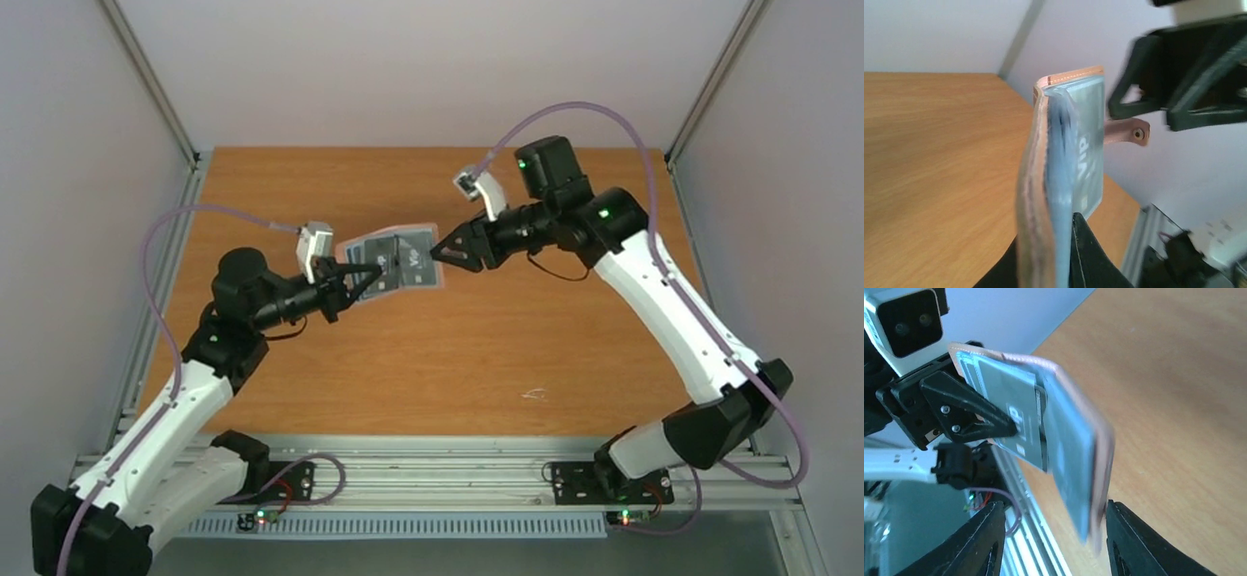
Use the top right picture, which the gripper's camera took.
Out of the spot at pixel (886,28) and the dark credit card located at (1086,150), closest to the camera is the dark credit card located at (1086,150).
A straight line from the dark credit card located at (1086,150) to the spot at pixel (1056,20) would be 75.3 centimetres long.
From the lens, the spot at pixel (899,80) is about 56.9 centimetres away.
From the lens, the spot at pixel (975,57) is about 76.3 centimetres away.
Along the camera's viewing axis, the spot at pixel (1126,211) is 67.4 centimetres out.
